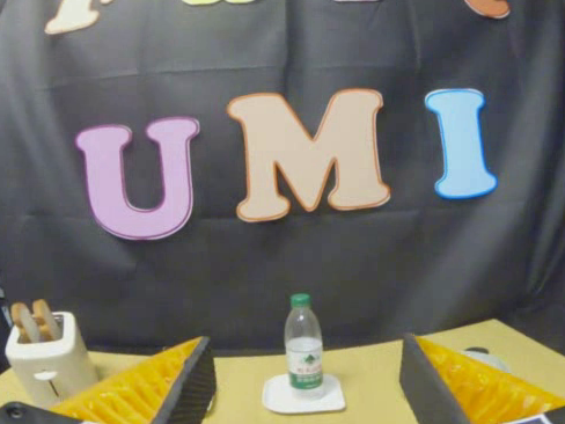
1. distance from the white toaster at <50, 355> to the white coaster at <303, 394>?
41.7 cm.
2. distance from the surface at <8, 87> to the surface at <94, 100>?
31.1 cm.
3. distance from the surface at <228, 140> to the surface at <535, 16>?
95.3 cm.
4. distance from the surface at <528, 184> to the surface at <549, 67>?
37.8 cm.
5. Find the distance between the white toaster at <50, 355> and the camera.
45.8 cm.
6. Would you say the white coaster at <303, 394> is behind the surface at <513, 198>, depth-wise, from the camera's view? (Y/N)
N.
